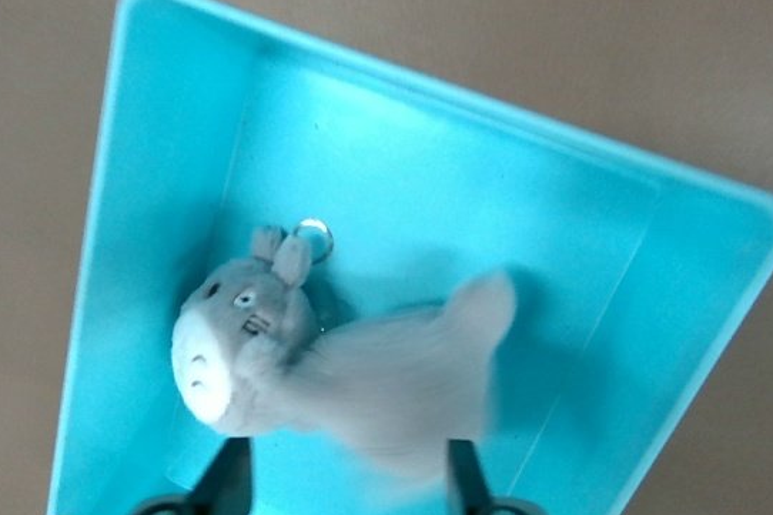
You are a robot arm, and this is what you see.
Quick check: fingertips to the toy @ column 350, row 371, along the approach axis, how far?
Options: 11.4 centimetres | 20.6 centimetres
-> 11.4 centimetres
